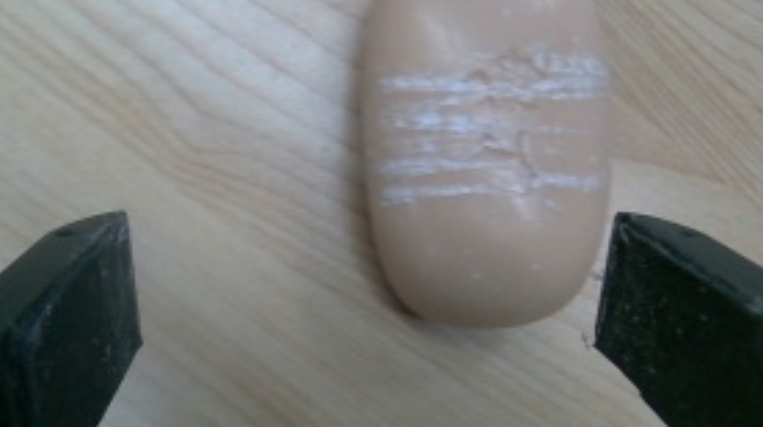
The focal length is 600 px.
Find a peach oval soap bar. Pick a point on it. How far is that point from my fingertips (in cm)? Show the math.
Where the fingertips would meet: pixel (382, 263), depth ≈ 11.2 cm
Peach oval soap bar: pixel (483, 84), depth ≈ 12.7 cm
Ahead = object depth - fingertip depth = 12.7 - 11.2 = 1.5 cm
Right of the fingertips ≈ 2.3 cm
Down from the fingertips ≈ -3.7 cm
Total distance = sqrt(ahead^2 + right^2 + down^2) = sqrt(1.5^2 + 2.3^2 + (-3.7)^2) = 4.6 cm
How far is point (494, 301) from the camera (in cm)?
13.1
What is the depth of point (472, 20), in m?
0.127
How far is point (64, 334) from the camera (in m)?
0.074
